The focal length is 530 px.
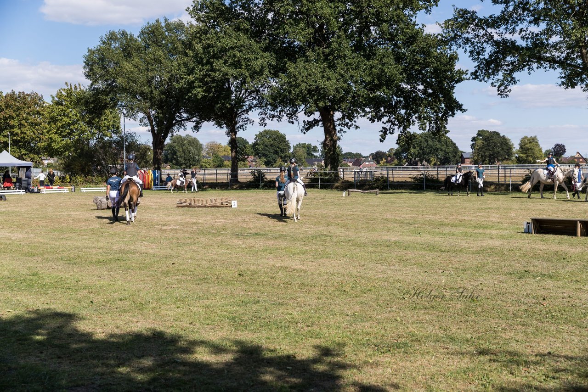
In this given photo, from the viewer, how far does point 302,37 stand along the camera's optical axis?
40062 mm

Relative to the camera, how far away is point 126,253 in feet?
43.6

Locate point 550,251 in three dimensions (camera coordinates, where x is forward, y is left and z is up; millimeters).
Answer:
(12859, -6189, -1335)

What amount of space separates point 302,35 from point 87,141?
3603 centimetres

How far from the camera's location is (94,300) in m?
8.55

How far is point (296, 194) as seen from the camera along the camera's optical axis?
19.8 meters

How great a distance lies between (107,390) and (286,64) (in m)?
37.5

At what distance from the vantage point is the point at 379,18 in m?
40.3

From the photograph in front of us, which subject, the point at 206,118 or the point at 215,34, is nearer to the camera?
the point at 215,34

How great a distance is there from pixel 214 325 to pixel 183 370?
1610 millimetres

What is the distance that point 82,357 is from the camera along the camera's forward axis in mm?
5992

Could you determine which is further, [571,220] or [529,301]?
[571,220]

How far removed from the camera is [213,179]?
202 ft

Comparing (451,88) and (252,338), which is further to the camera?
(451,88)

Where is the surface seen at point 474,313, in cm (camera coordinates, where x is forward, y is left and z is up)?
(764, -258, -169)

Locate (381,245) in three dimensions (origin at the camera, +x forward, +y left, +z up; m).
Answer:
(14.09, -2.30, -1.32)

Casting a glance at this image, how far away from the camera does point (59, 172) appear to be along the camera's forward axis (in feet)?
223

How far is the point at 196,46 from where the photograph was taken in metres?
44.2

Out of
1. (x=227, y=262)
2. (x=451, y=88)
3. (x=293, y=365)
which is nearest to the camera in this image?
(x=293, y=365)

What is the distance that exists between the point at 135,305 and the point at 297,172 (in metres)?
12.6

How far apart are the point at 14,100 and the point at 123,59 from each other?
23.2 meters

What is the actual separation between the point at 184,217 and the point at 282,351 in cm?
1590

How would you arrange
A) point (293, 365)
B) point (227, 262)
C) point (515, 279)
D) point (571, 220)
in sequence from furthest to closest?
point (571, 220) > point (227, 262) > point (515, 279) > point (293, 365)
